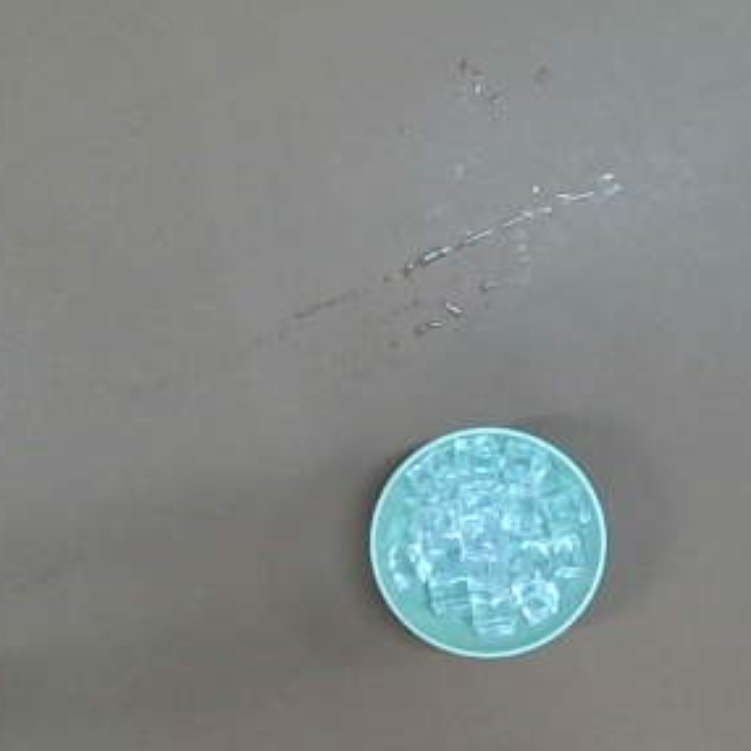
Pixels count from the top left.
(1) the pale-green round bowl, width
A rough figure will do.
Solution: 5 in
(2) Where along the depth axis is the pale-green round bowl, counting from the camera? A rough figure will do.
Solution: 23 in
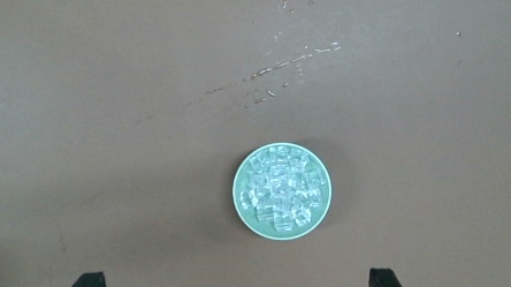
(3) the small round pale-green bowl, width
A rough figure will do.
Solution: 5 in
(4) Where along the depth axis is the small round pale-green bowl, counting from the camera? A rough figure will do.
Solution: 24 in
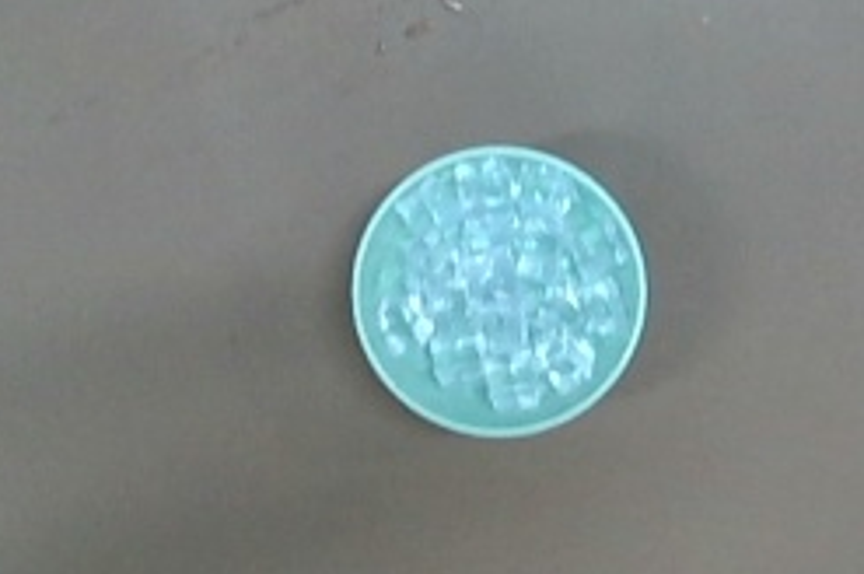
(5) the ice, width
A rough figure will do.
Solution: 4 in
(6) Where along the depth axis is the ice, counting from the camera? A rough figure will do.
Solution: 25 in
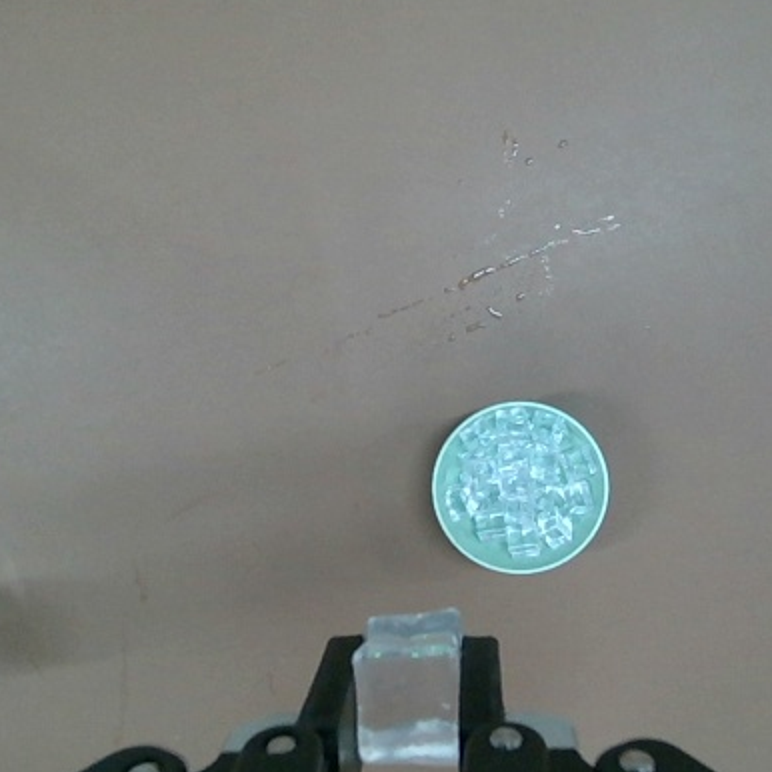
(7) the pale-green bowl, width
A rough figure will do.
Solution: 5 in
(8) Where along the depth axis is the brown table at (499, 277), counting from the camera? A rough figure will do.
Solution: 25 in
